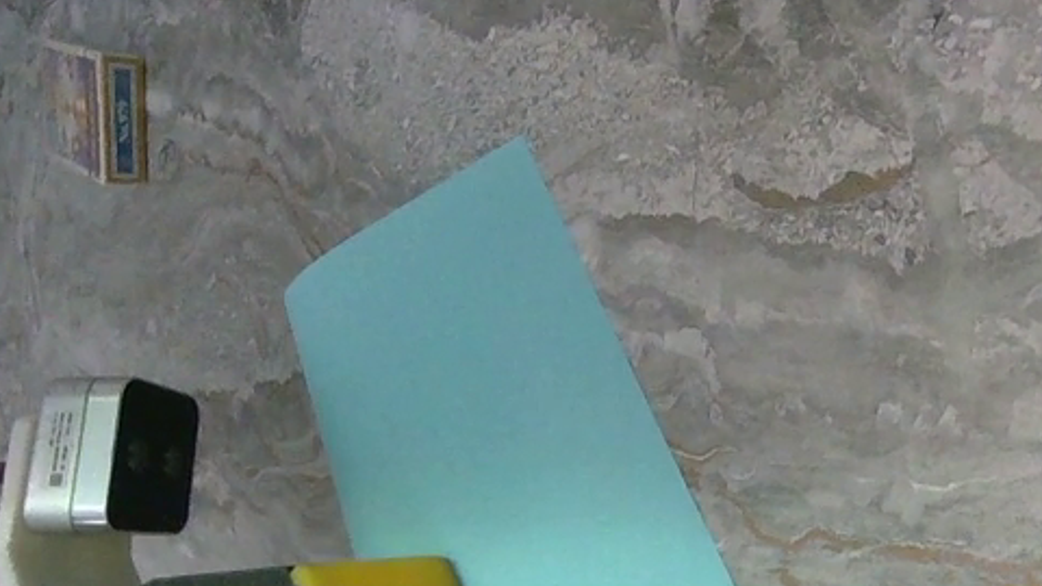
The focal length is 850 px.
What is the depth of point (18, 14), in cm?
51.2
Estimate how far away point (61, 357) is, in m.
0.54
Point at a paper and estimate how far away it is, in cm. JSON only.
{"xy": [545, 541], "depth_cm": 23.2}
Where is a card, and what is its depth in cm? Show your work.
Pixel: (103, 111)
Edge pixels: (95, 51), (95, 179)
Span in pixels = 179 - 51 = 128 px
Physical span ≈ 5.9 cm
Depth = focal length × physical span / span in pixels = 850 × 5.9 / 128 = 39.2 cm
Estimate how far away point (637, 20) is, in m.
0.20
